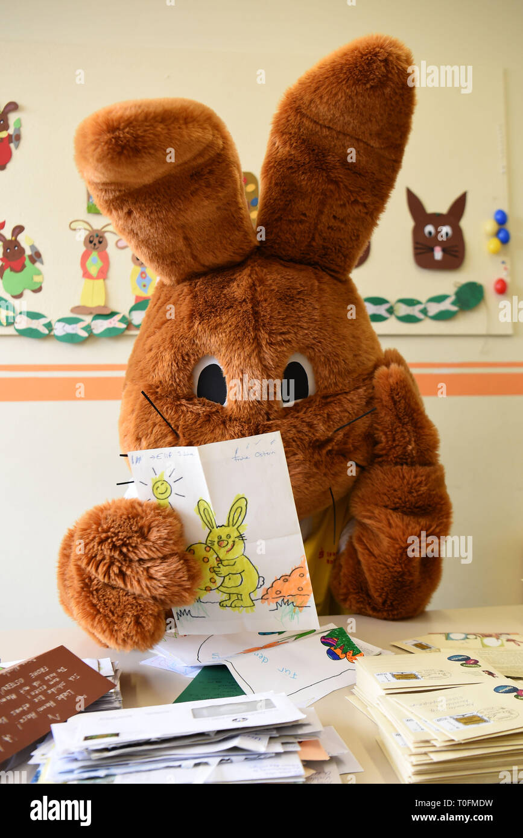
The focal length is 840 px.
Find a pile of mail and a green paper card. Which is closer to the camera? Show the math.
Pile of mail: at (196, 745), depth ≈ 88.0 cm
Green paper card: at (210, 685), depth ≈ 109.0 cm
Depths: 88.0 < 109.0
Closer: pile of mail
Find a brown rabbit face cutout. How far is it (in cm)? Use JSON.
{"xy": [437, 234], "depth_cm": 199.6}
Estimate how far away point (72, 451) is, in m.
1.917
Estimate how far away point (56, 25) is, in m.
1.908
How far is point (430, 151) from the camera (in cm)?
199.9
